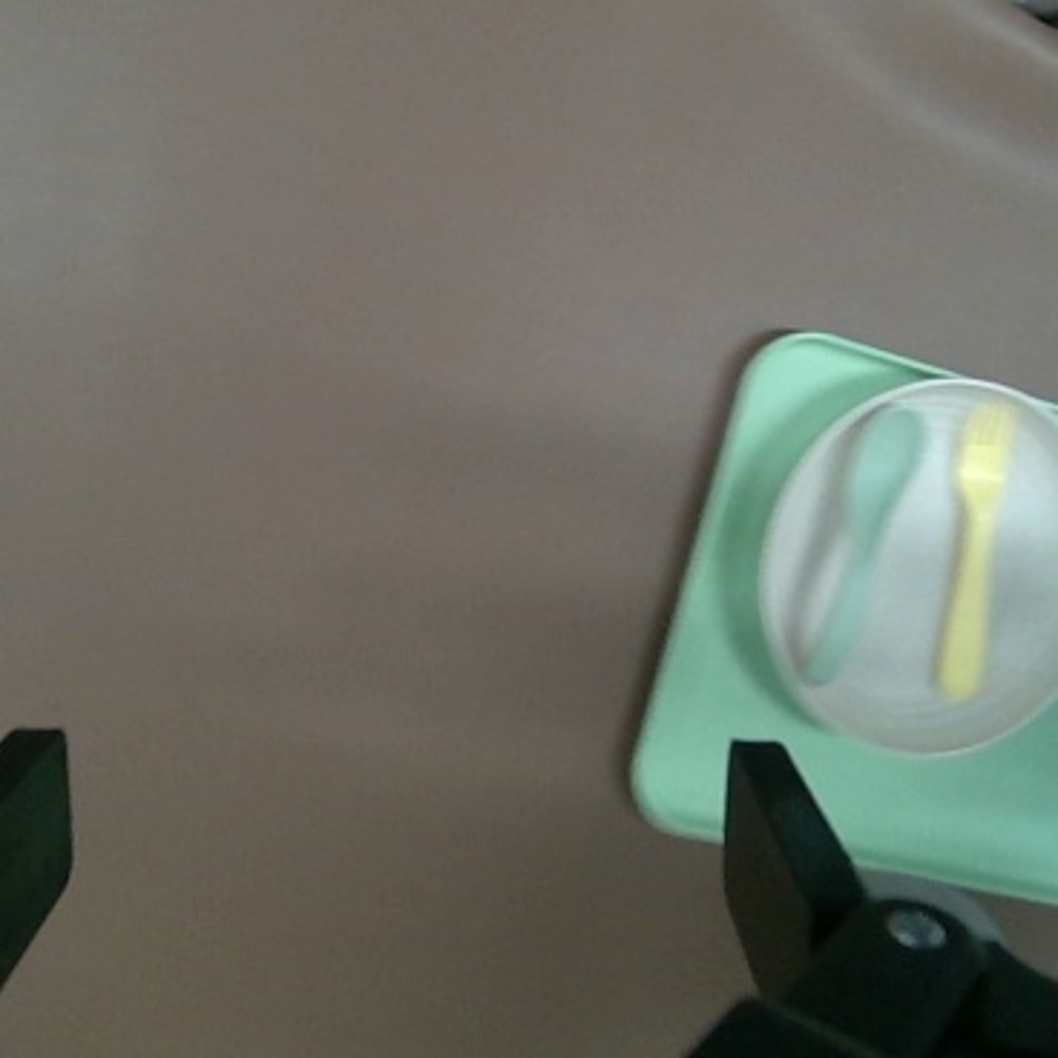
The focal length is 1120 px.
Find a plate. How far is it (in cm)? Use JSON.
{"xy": [1039, 599], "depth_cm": 59.4}
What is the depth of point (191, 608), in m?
0.53
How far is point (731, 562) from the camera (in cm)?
57.1
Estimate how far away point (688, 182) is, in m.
0.56
